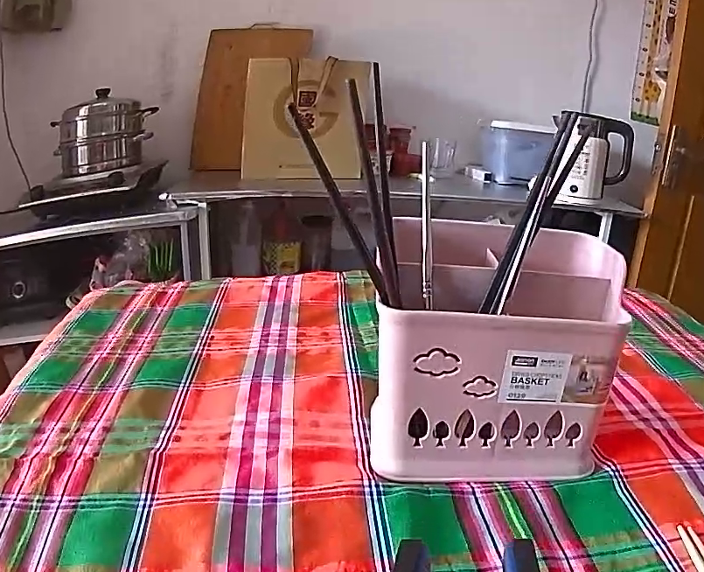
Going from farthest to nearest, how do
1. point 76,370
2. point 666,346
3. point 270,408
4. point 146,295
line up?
point 146,295, point 666,346, point 76,370, point 270,408

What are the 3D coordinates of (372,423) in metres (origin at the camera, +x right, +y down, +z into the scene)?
(0.014, 0.094, 0.361)

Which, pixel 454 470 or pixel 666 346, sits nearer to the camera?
pixel 454 470

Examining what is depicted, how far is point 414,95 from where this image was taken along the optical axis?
5.235 feet

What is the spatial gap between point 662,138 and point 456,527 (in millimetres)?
1358

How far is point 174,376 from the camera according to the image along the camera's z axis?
0.426 metres

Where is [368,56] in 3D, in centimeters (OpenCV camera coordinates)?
(1.7, -71.0, 155.3)

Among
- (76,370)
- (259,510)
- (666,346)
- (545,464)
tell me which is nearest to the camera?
(259,510)

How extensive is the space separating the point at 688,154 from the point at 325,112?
3.187 feet

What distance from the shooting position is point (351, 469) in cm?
31.2

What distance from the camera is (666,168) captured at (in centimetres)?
125.6

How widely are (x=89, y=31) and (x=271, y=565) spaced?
1.731m

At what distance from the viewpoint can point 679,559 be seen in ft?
0.751

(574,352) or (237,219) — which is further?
(237,219)

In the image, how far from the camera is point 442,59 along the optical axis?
156.4 cm

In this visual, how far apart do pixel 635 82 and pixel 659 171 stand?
1.820ft

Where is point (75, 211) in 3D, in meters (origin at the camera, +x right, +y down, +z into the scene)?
(-0.670, -0.213, 1.175)

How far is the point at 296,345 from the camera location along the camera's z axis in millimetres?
483

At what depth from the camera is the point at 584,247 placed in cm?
34.7

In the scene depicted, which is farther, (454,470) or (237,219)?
(237,219)

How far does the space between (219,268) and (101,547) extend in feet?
4.112

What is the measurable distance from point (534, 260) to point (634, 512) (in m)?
0.181

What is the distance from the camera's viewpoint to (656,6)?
59.52 inches
